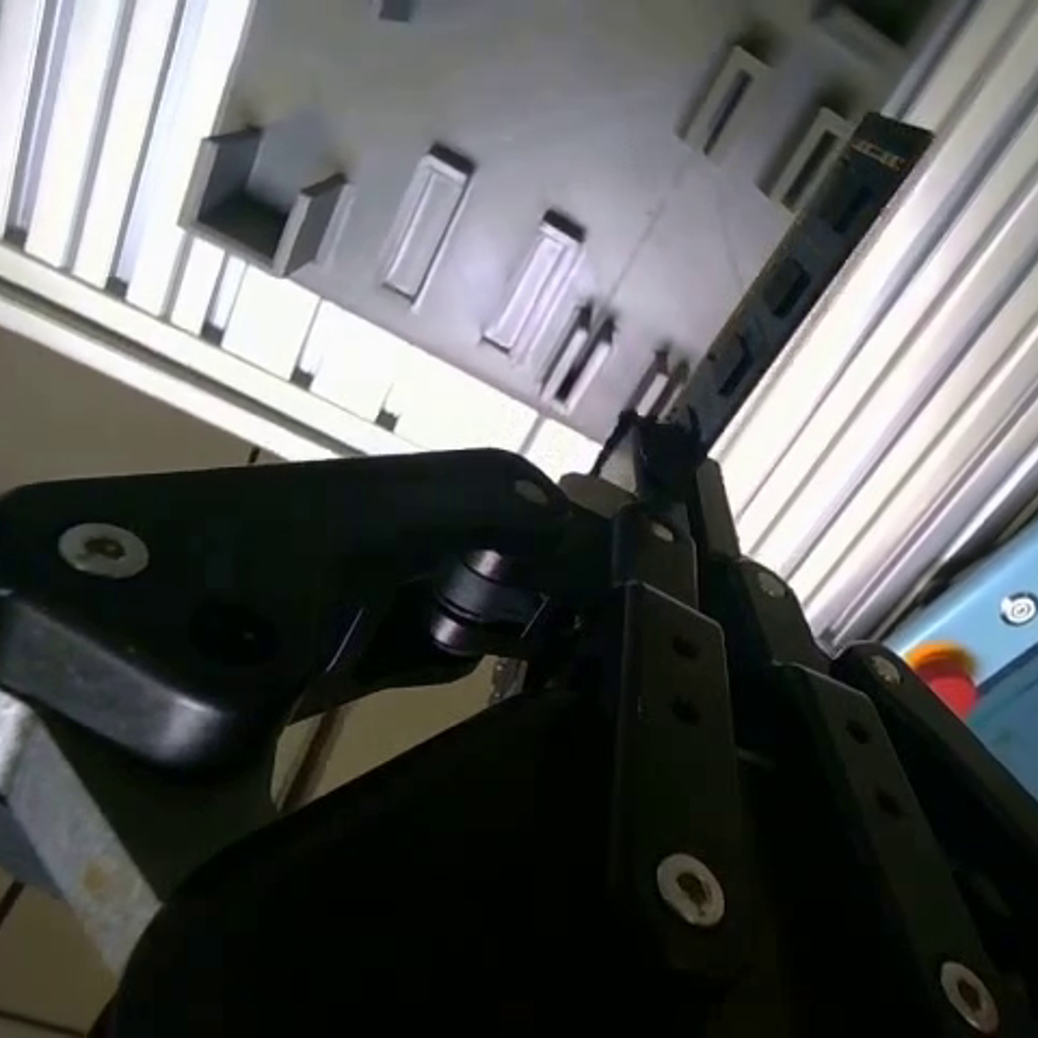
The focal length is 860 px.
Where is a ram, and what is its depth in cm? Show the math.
Position in the image: (812, 241)
Edges: (695, 411), (902, 124)
Apparent size = √((902 - 695)² + (411 - 124)²) = 354 px
True size ≈ 5.9 cm
Distance = focal length × true size / apparent size = 860 × 5.9 / 354 = 14.3 cm
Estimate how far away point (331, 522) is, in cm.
8.8
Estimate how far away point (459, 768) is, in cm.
7.5
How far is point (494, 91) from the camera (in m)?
0.306
